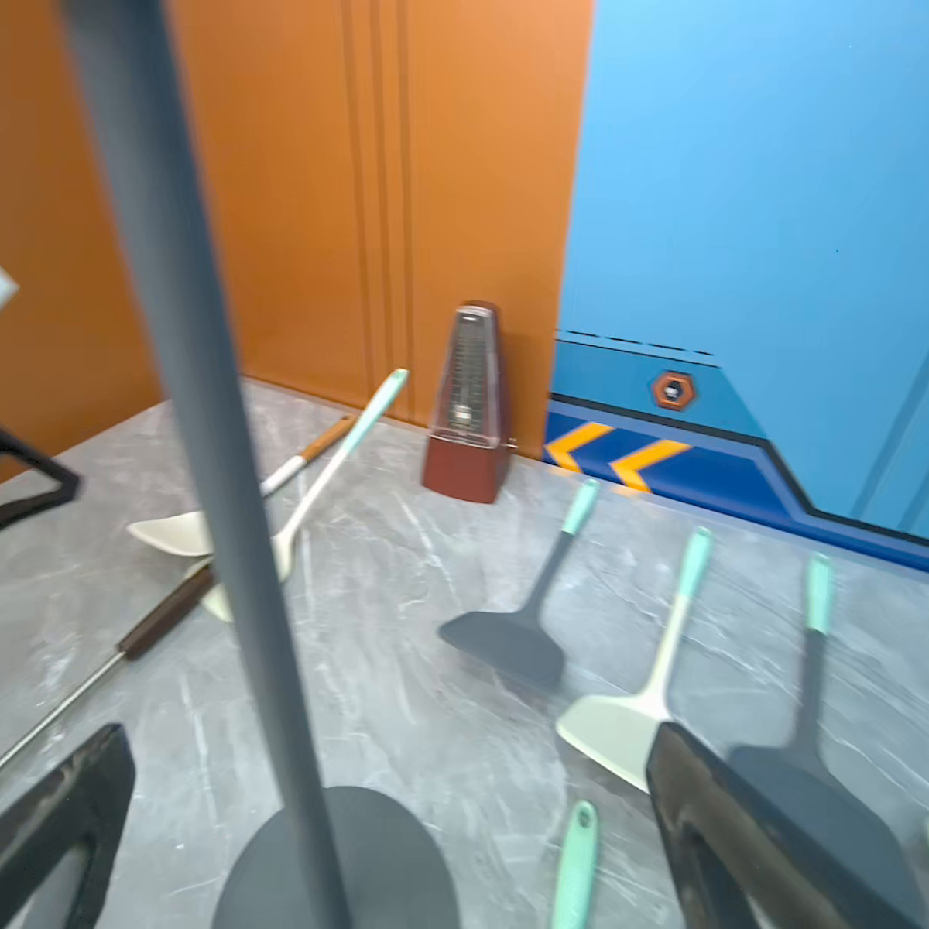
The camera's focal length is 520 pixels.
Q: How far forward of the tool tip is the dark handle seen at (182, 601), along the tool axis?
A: 309 millimeters
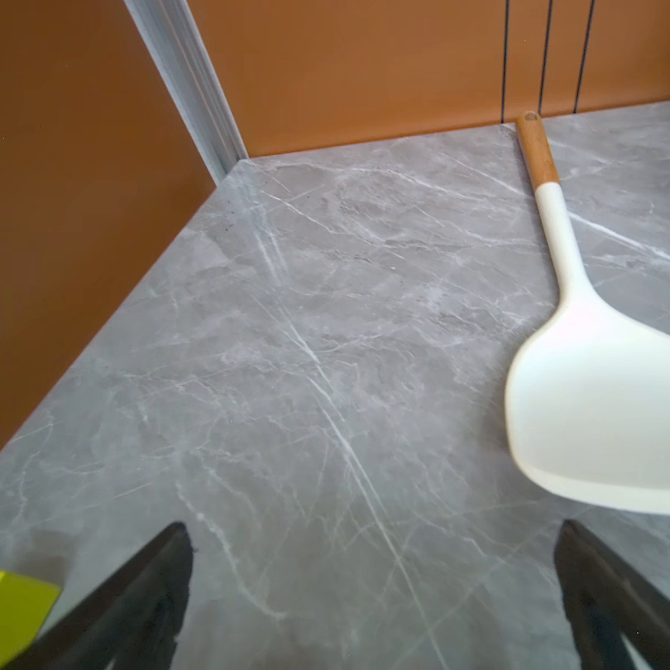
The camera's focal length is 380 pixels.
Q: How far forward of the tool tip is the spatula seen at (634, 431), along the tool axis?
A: 39 millimeters
